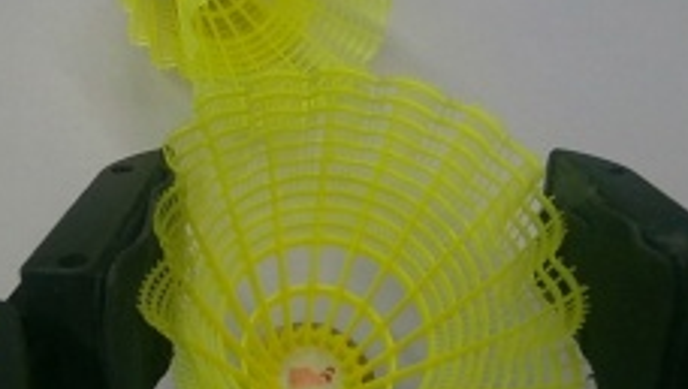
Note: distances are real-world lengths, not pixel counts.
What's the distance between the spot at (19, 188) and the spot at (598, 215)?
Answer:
about 0.152 meters
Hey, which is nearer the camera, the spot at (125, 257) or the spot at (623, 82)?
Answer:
the spot at (125, 257)
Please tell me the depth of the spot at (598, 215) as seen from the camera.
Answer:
about 0.087 meters
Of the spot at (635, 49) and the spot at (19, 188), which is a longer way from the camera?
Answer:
the spot at (635, 49)
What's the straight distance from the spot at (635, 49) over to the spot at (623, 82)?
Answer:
about 0.017 meters
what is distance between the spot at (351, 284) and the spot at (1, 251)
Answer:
about 0.091 meters
